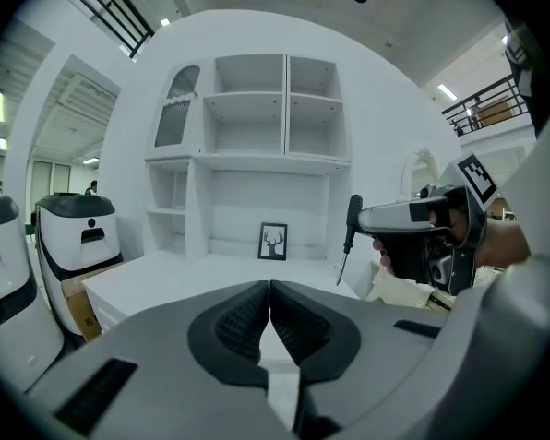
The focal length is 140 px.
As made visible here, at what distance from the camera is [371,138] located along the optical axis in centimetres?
79.0

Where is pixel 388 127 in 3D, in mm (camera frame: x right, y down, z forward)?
(878, -691, 774)

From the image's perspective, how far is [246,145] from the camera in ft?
2.550

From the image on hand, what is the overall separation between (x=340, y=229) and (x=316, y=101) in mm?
650

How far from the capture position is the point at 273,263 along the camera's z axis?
74.3 cm

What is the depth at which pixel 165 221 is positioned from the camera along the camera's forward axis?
2.369ft

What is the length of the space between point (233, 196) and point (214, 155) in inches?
12.01

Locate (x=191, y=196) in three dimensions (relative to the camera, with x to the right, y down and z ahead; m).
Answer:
(-0.388, -0.109, 0.579)

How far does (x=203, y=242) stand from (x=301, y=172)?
0.688m

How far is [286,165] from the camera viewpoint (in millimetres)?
659

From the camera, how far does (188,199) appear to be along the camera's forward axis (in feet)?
1.851

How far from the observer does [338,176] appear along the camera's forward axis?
26.88 inches

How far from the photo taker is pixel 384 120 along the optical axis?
0.765 m

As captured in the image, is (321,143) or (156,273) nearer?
(156,273)

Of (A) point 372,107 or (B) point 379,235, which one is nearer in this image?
(B) point 379,235

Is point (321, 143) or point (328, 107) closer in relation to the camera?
point (328, 107)

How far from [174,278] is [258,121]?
0.961m

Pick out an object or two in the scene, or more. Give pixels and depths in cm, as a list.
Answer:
- screwdriver [351, 223]: 15.7 cm
